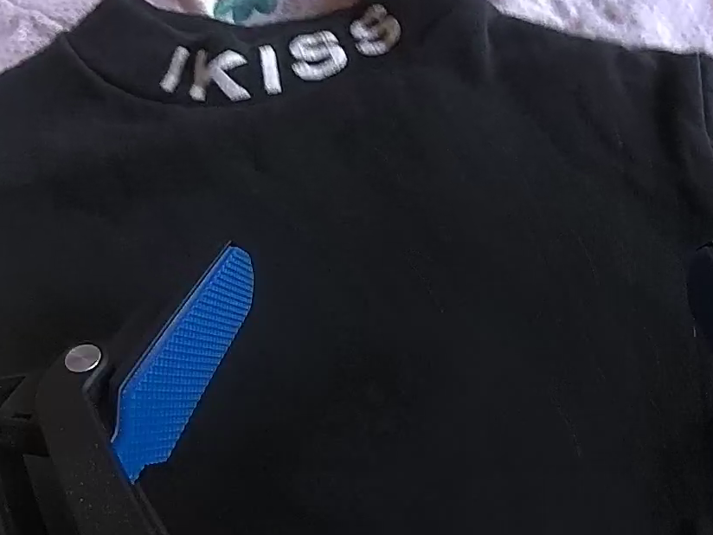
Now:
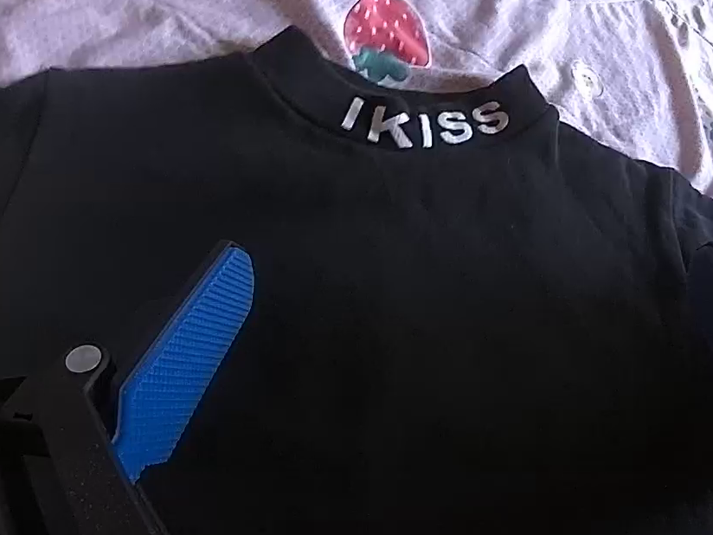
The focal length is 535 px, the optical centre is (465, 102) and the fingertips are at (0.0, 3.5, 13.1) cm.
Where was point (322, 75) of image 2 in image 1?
[145, 33]
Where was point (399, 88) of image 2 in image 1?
[262, 23]
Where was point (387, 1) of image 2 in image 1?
out of view
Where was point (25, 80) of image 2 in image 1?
out of view
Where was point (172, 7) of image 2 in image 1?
[30, 7]
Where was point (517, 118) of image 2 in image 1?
[411, 22]
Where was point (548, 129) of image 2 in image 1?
[464, 29]
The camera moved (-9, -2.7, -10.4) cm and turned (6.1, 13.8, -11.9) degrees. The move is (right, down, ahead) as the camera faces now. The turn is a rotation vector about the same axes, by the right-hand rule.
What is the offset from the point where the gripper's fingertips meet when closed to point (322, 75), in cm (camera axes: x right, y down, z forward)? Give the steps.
Match in image 1: (145, 33)
Lens distortion: too large to triangulate
Depth ≈ 25.4 cm
Right of the camera ≈ -7.0 cm
Down from the camera ≈ -1.3 cm
From the fingertips = (right, down, depth) − fingertips = (-7.0, -1.3, 25.4) − (0.0, 3.5, 13.1) = (-7.0, -4.8, 12.3) cm
Is that point where the fingertips would close? no
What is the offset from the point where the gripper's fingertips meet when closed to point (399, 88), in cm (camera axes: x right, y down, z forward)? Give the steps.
Match in image 1: (262, 23)
Lens distortion: small
Without the rotation = (262, 23) rotated by (-6.1, -13.8, 11.9) degrees = (120, 15)
Shift in x = 120 − 399 = -279 px
Pixels from centre = 120 − 465 = -345 px
Depth = (focal length × move right − pixels from centre × move ahead) ÷ shift = (535 × (-9) − (-345) × (-10.4)) ÷ (-279) = (-4815 − 3588) ÷ (-279) = -8403 ÷ (-279) = 30.1 cm
Right of the camera = (x − centre x) × depth ÷ focal length = (399 − 465) × 30.1 ÷ 535 = -3.7 cm
Down from the camera = (y − centre y) × depth ÷ focal length = (88 − 102) × 30.1 ÷ 535 = -0.8 cm
From the fingertips = (right, down, depth) − fingertips = (-3.7, -0.8, 30.1) − (0.0, 3.5, 13.1) = (-3.7, -4.3, 17.0) cm
Is that point where the fingertips would close? no
